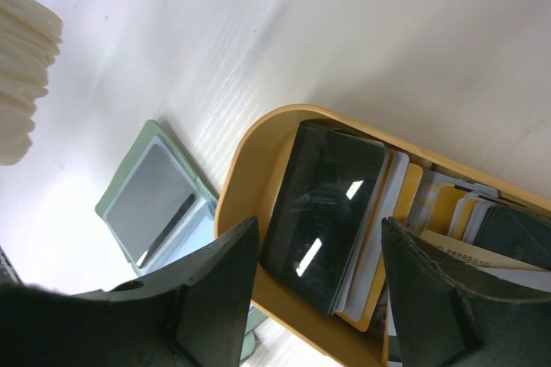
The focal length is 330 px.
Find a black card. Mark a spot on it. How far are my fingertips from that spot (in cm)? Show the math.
Where the fingertips would meet: at (319, 222), depth ≈ 15.0 cm
Black card: at (334, 168), depth ≈ 15.9 cm
Ahead = object depth - fingertip depth = 15.9 - 15.0 = 0.9 cm
Right of the fingertips ≈ 0.7 cm
Down from the fingertips ≈ -2.5 cm
Total distance = √(ahead² + right² + down²) = √(0.9² + 0.7² + (-2.5)²) = 2.7 cm
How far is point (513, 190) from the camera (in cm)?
11.9
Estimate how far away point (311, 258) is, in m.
0.164
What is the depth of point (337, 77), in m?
0.184
